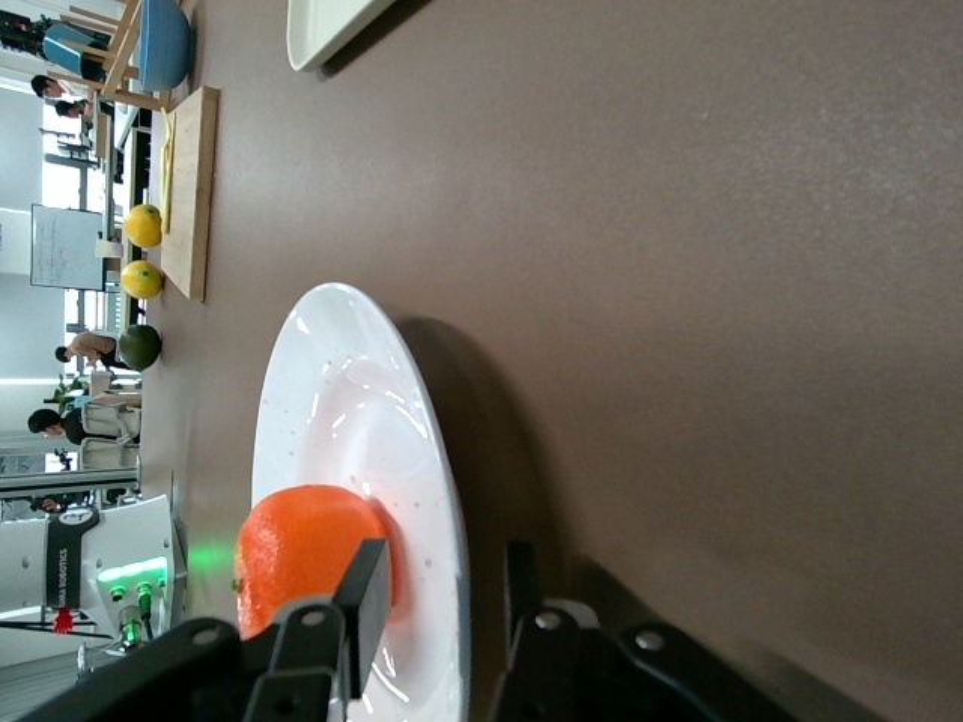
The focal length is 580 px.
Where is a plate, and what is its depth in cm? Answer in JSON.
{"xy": [346, 417], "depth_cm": 28.1}
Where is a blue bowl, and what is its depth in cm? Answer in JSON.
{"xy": [166, 30], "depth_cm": 77.2}
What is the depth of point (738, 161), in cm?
12.8
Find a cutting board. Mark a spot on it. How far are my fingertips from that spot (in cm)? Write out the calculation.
Where the fingertips would meet: pixel (446, 575), depth ≈ 16.4 cm
Cutting board: pixel (196, 116), depth ≈ 67.0 cm
Ahead = object depth - fingertip depth = 67.0 - 16.4 = 50.6 cm
Right of the fingertips ≈ -32.4 cm
Down from the fingertips ≈ -34.6 cm
Distance = √(ahead² + right² + down²) = √(50.6² + (-32.4)² + (-34.6)²) = 69.3 cm
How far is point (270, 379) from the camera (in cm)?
30.7
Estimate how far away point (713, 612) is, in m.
0.130
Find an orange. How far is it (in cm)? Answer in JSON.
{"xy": [298, 540], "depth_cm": 22.2}
